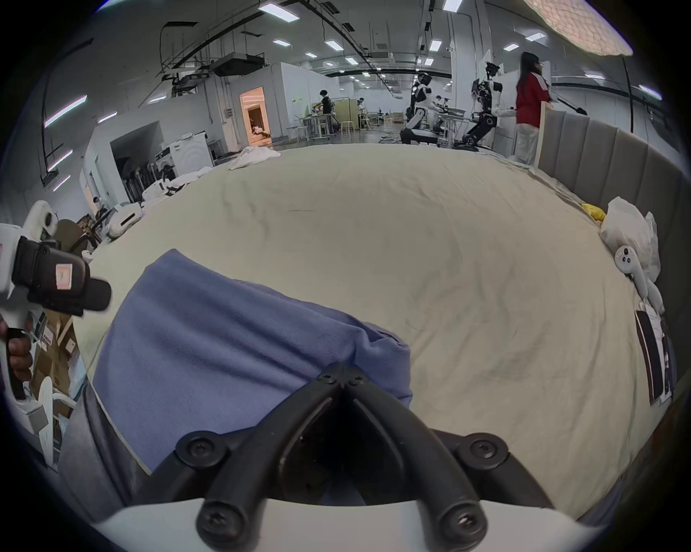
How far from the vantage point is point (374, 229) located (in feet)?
0.793

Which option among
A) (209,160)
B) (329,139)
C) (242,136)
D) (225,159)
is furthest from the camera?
(242,136)

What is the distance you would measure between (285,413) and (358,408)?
2.8 cm

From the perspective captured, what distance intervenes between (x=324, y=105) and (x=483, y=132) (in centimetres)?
506.8

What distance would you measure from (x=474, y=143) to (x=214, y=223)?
2.777m

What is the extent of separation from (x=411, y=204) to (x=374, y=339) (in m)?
0.243

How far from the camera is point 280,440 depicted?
4.8 centimetres

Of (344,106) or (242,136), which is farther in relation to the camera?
(242,136)

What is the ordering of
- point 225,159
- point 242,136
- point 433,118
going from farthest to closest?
point 242,136 > point 225,159 > point 433,118

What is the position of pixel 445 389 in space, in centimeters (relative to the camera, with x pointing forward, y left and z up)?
(10.6, -6.3, -7.1)

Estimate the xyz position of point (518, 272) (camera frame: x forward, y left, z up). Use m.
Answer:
(0.173, -0.191, 0.005)

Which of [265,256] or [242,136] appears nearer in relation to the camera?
[265,256]

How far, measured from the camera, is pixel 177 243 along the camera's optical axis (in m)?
0.275

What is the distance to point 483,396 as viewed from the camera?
97mm

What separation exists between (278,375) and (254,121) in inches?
316.72

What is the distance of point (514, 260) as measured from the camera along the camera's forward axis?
187mm

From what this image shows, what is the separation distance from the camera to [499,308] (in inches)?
5.71

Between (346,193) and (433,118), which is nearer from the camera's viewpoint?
(346,193)

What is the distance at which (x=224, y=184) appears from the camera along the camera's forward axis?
508mm

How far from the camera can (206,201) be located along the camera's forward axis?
41.7cm

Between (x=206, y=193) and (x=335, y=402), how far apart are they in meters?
0.637

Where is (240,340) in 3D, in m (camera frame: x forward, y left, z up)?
(0.120, 0.069, -0.043)

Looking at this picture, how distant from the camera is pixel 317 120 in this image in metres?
4.764
